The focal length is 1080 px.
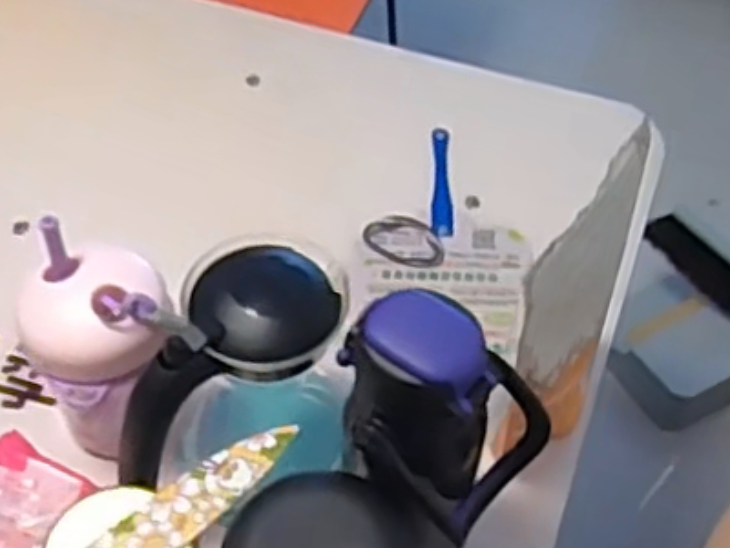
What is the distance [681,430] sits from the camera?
1.606m

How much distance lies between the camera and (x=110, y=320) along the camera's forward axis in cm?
65.2

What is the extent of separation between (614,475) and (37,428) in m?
1.081

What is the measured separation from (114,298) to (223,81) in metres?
0.406

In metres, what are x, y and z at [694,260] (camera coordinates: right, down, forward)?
(0.474, -0.018, 1.552)

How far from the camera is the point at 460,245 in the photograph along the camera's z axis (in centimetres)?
88.9

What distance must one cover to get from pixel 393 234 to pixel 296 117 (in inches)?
6.69

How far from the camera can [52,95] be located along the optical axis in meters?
1.000

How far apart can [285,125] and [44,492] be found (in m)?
0.432

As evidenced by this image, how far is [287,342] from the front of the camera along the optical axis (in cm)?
63.7

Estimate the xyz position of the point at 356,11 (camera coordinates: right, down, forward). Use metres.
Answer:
(-0.012, -0.382, 1.598)

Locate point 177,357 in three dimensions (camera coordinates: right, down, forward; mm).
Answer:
(-106, 48, 609)

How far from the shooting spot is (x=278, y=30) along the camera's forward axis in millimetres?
1028

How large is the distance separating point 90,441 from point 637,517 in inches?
42.52

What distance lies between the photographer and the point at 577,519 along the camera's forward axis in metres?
1.648

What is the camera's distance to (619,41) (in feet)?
7.427

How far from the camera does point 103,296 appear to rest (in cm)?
65.5
